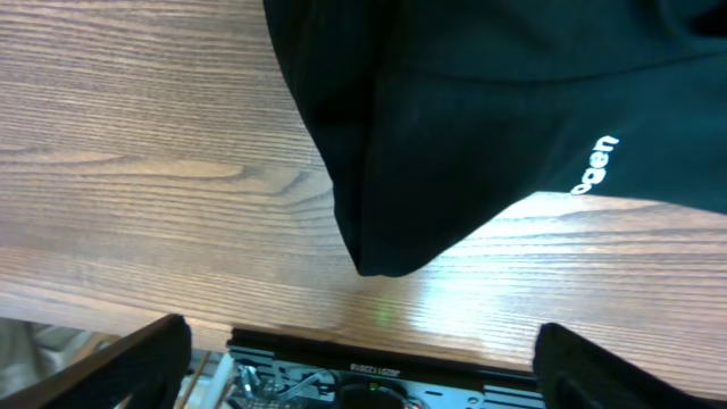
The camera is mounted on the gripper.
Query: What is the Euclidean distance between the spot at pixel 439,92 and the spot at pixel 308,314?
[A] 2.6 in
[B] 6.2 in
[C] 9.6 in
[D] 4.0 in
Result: C
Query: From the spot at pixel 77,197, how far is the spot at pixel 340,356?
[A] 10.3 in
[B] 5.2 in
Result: A
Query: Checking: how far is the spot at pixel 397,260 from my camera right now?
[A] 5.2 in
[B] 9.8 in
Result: B
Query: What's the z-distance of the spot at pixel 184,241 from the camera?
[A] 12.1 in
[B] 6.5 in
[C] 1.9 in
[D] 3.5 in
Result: A
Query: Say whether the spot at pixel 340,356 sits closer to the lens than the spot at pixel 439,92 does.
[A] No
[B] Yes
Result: A
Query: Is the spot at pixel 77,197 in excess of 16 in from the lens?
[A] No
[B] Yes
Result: A
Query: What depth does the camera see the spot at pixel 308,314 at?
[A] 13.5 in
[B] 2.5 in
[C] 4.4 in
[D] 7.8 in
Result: A
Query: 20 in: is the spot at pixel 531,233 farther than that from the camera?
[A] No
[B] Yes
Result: A
